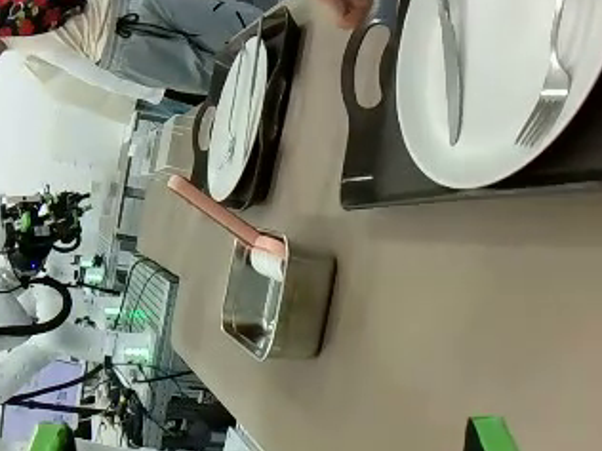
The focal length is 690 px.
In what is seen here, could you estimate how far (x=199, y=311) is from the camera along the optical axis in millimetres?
1111

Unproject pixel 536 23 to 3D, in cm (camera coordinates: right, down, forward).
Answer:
(16.3, -14.0, 44.5)

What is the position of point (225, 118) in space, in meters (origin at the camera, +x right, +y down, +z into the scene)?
(-0.122, -0.175, 1.115)

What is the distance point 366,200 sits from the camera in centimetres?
63.0

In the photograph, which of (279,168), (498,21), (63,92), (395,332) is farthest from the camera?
(63,92)

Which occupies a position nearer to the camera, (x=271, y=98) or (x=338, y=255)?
(x=338, y=255)

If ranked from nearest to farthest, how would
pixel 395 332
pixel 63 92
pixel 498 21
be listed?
1. pixel 498 21
2. pixel 395 332
3. pixel 63 92

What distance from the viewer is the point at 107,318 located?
2.94 metres

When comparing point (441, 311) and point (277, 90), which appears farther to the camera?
point (277, 90)

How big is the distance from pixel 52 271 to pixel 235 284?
0.76 metres

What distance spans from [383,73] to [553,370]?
0.36m

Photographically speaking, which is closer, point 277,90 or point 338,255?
point 338,255

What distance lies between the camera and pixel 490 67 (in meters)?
0.49

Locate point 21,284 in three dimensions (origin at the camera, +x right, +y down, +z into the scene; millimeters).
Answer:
(-552, 114, 1285)

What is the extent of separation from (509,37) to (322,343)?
347 millimetres

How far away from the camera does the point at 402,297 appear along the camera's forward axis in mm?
551

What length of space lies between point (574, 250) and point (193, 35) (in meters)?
1.71

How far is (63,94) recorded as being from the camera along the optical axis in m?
4.10

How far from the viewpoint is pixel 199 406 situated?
2.21m

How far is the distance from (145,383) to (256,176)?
4.584 ft

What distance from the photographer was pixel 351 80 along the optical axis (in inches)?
28.17

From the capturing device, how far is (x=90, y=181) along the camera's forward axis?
4.33 metres

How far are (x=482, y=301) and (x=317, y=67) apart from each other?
449 millimetres
